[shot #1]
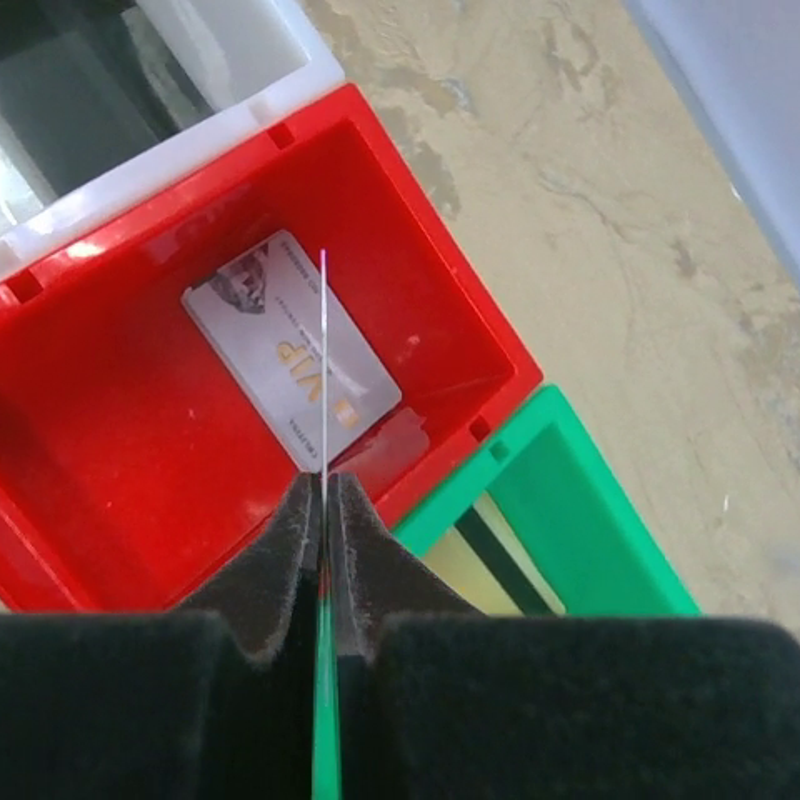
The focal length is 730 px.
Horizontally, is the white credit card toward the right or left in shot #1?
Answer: left
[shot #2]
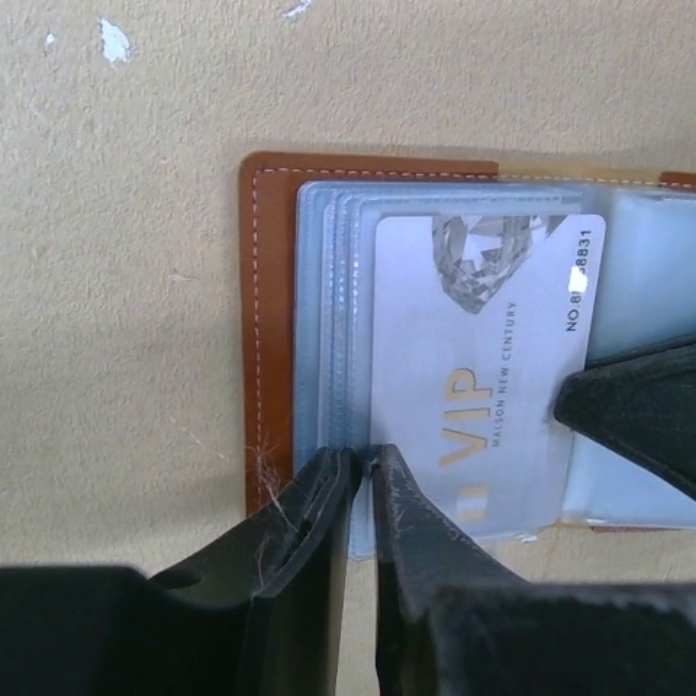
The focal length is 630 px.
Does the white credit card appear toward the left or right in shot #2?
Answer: right
